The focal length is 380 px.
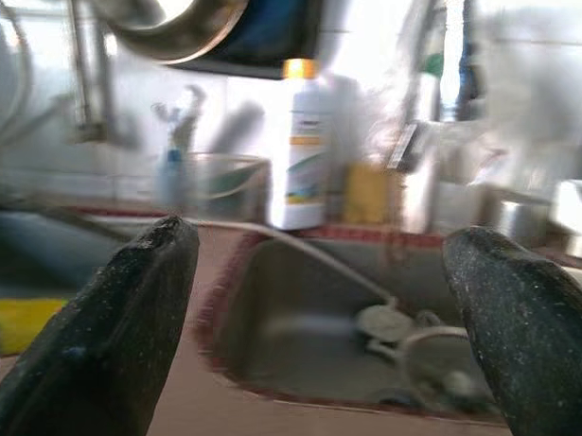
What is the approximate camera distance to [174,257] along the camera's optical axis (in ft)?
0.266

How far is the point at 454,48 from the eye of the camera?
0.363m

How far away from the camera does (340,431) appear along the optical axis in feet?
0.695

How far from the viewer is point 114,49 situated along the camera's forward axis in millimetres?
570

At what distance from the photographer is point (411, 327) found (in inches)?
21.11

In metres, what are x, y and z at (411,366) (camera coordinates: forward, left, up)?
(0.448, -0.141, -0.175)

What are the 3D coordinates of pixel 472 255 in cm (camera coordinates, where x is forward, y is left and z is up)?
(8.6, -4.1, -0.9)

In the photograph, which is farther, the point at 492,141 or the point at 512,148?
the point at 512,148

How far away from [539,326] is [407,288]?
509mm

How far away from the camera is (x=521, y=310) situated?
0.070 meters

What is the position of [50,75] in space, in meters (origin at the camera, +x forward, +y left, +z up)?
(0.585, 0.376, 0.223)

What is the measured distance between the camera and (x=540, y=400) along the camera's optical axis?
0.216 ft

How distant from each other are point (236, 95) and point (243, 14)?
11.8cm

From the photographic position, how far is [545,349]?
0.211ft

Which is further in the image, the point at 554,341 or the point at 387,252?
the point at 387,252

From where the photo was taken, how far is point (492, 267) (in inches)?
3.09

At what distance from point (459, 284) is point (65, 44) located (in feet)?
2.219

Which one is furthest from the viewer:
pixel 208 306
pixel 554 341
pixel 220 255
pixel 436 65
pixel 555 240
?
pixel 555 240

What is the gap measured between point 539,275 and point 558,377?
0.017m

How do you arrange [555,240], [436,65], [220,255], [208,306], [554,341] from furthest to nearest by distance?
[555,240], [436,65], [220,255], [208,306], [554,341]

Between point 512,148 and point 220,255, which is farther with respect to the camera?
point 512,148

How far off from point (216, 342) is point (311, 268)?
0.860 ft

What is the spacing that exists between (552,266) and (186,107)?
1.654 feet
